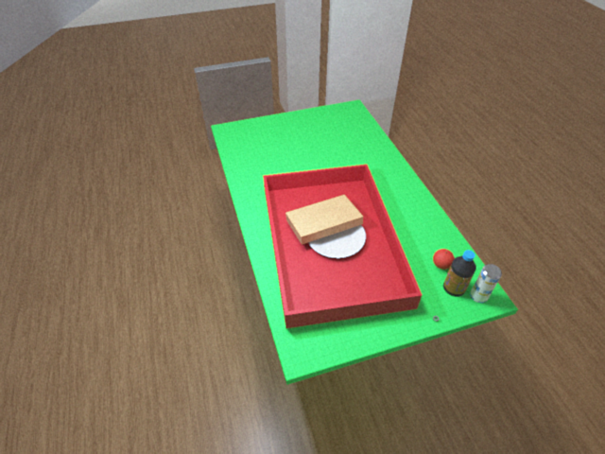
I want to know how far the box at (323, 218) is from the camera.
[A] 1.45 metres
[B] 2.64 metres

A

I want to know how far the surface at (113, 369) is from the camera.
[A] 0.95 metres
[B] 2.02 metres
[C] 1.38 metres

B

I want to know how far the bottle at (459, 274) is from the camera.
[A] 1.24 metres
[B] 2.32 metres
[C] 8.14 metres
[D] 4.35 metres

A

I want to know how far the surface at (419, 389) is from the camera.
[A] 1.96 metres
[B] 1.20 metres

A

